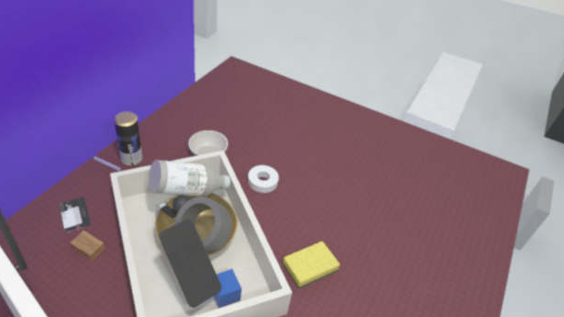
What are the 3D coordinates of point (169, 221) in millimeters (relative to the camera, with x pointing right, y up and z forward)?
(-242, -133, 911)

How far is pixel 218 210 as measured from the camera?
82.2 cm

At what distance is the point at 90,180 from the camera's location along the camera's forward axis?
0.992 m

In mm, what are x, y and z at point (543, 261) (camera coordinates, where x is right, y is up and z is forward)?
(1168, -462, 2137)

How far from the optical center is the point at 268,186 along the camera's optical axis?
3.356 feet

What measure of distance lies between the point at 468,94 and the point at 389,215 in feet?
4.878

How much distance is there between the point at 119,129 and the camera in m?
0.958

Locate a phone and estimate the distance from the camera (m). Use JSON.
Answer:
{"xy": [190, 262], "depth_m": 0.760}

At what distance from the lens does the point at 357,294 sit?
87.4cm

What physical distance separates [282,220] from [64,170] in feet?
2.236

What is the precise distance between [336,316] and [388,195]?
35.3 cm

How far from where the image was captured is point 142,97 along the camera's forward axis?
1395mm

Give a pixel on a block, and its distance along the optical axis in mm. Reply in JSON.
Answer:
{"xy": [228, 289], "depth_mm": 790}

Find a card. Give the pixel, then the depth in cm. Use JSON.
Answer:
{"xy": [75, 214], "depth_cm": 91.6}

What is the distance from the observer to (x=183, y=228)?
76.8 cm

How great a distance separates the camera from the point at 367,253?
0.947 m
